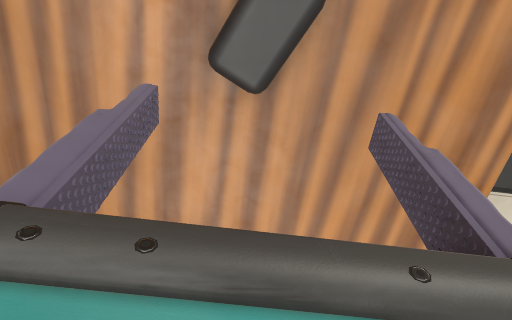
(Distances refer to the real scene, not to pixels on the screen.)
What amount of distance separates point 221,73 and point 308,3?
0.290ft

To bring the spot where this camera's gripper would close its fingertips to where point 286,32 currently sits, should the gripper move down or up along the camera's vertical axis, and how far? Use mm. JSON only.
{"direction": "up", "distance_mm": 75}

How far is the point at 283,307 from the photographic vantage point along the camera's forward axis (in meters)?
0.065

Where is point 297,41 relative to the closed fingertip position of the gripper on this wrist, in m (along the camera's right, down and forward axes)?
(0.027, -0.071, 0.074)

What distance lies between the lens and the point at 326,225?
399 millimetres

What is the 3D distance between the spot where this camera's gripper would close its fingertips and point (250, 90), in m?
0.099

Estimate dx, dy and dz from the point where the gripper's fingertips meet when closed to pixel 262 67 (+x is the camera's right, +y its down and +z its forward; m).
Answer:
(-0.001, -0.051, 0.079)

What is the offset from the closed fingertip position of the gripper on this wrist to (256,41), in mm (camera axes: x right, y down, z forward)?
(-6, -69, 69)

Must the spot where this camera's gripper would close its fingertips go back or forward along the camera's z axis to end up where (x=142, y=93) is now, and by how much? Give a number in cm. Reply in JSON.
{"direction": "back", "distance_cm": 2.5}

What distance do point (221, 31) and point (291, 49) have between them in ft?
0.193

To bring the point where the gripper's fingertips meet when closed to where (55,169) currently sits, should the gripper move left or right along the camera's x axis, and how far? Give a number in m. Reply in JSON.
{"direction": "left", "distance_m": 0.071}

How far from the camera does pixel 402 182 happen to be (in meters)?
0.162

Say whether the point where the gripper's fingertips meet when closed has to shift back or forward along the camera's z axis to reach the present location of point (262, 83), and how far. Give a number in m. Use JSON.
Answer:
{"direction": "forward", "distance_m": 0.087}

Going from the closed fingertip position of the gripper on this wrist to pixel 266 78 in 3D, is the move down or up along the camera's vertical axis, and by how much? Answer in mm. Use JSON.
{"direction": "up", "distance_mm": 44}

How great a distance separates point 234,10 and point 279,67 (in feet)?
0.188

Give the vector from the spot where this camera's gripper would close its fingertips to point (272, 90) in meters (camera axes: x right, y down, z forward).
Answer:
(0.009, -0.040, 0.117)

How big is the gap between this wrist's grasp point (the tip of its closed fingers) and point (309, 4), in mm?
114

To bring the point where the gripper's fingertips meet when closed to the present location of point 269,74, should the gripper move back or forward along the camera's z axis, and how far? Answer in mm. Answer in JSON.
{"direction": "forward", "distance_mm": 84}

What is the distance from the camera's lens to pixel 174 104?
0.332 m

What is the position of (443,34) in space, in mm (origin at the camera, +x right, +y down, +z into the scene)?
(161, -108, 297)
